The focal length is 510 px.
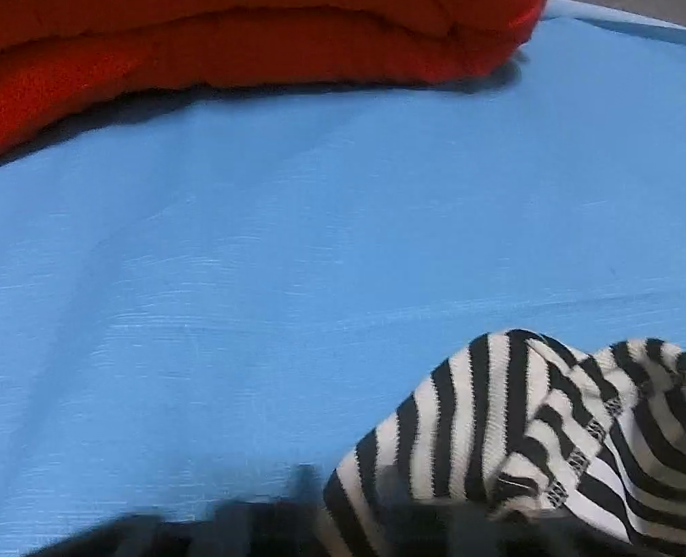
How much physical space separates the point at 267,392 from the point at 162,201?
11.3 centimetres

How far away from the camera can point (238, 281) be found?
205mm

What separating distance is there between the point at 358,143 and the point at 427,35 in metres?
0.08

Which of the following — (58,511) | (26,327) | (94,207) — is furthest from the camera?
(94,207)

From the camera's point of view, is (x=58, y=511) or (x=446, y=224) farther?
(x=446, y=224)

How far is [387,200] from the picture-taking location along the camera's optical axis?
0.776 feet

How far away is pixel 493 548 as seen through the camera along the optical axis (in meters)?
0.07

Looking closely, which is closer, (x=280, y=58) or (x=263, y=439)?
(x=263, y=439)

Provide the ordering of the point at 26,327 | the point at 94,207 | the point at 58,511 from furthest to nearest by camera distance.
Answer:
the point at 94,207 > the point at 26,327 > the point at 58,511

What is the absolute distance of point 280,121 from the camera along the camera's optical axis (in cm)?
27.0

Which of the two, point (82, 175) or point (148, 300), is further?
point (82, 175)

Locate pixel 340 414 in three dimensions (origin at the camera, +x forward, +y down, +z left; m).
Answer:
(0.172, 0.048, 0.001)

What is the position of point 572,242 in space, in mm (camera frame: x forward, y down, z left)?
(229, -21, -112)

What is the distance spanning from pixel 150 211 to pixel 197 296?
0.192ft

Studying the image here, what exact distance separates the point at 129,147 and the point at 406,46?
0.544 feet

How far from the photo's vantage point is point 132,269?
8.12 inches

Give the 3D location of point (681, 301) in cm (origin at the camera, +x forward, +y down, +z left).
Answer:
(21.2, 0.5, -17.1)

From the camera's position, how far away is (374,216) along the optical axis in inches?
9.05

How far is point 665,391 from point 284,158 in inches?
7.97

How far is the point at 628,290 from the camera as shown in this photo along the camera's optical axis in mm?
213

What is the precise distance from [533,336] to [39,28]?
0.897 feet

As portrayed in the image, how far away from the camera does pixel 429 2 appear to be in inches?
9.55

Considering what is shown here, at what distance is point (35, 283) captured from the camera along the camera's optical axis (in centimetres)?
20.1
